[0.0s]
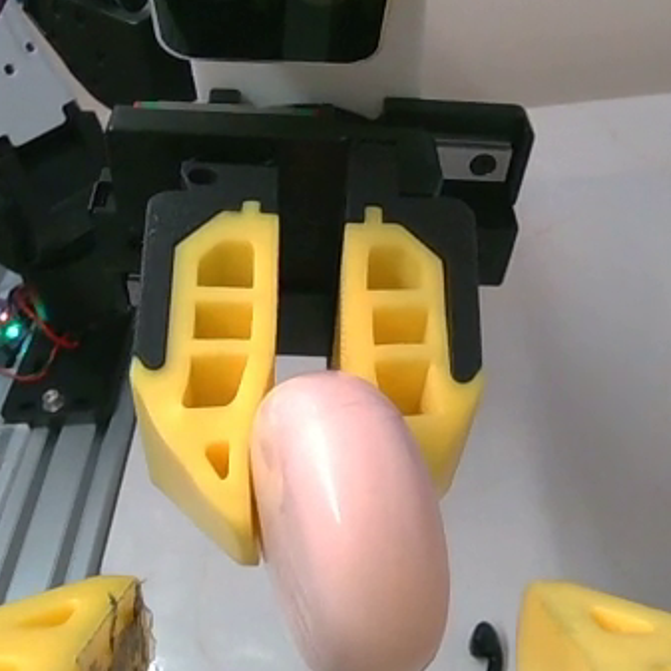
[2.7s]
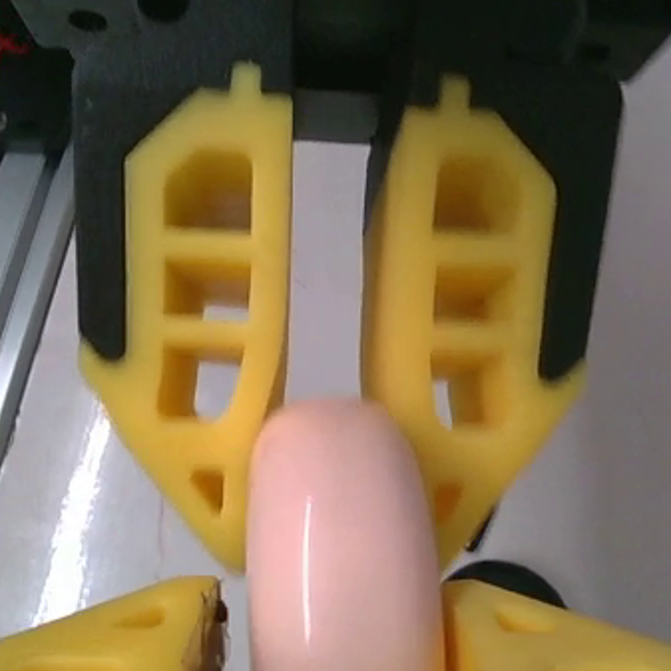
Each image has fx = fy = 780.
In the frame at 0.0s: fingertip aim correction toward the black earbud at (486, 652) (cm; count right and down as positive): [7, 20]
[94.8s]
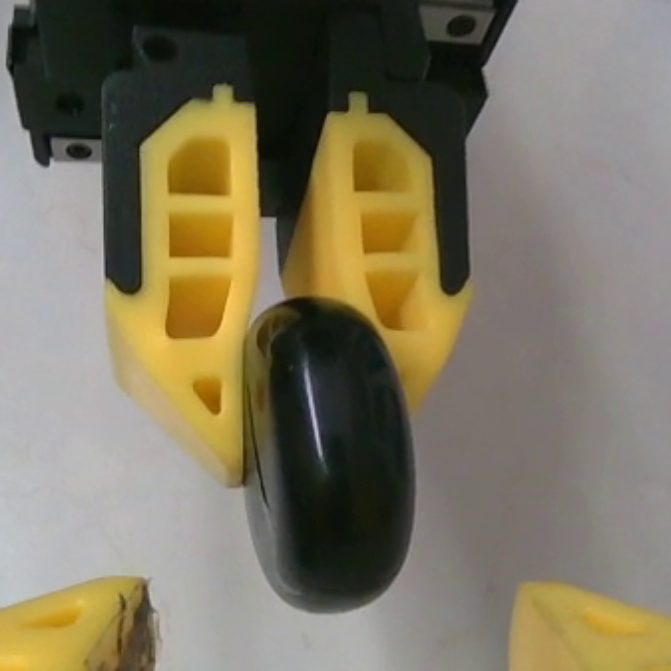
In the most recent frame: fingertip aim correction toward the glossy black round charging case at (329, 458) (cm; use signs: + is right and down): [0, -1]
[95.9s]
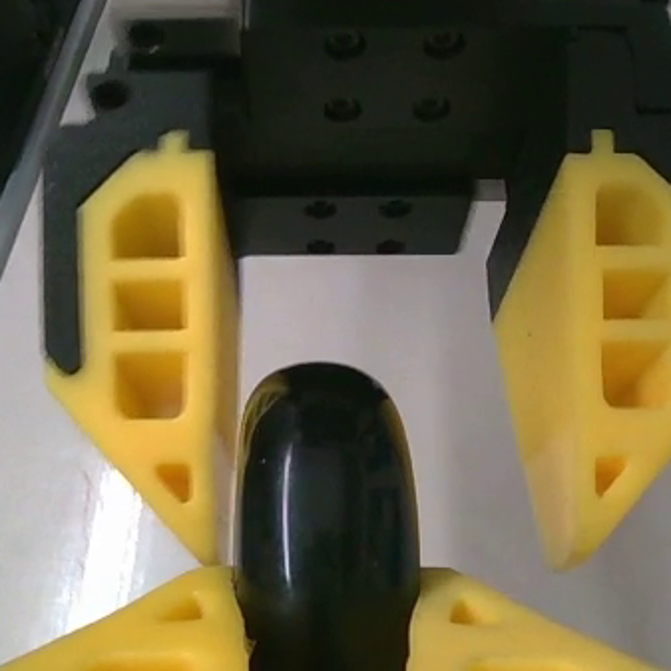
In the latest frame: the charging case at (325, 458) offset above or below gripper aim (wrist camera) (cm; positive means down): -2
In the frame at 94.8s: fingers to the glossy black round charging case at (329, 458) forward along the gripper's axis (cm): 2
